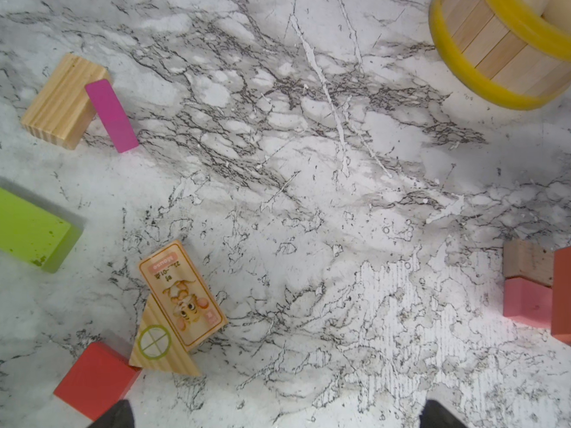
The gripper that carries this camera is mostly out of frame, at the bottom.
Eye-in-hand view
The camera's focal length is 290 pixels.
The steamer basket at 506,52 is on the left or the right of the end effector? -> right
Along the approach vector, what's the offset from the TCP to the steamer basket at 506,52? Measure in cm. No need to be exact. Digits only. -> 24
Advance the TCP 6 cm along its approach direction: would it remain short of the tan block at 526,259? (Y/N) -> Y.
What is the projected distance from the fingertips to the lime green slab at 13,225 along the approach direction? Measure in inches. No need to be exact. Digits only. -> 4
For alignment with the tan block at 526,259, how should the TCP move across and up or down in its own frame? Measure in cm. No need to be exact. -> 21 to the right, 2 down
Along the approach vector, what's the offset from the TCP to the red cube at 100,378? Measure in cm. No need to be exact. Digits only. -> 5
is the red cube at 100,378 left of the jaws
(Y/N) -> Y.
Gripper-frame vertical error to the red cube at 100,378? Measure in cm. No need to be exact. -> 4 down
